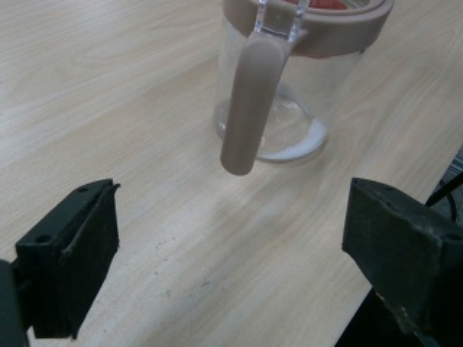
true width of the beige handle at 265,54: 1.7 centimetres
